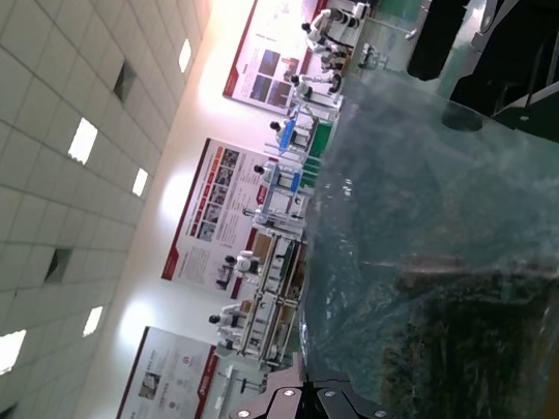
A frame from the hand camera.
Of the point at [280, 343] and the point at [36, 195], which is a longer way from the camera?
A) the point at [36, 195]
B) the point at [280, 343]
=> B
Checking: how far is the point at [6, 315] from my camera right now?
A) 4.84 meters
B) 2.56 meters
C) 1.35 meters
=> A
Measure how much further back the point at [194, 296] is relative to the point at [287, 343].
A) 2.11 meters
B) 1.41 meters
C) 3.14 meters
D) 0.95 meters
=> B
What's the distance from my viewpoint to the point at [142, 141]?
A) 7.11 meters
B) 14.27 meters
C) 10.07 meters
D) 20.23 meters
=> A
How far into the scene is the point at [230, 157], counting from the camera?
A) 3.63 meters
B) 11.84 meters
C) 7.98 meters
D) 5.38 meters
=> C
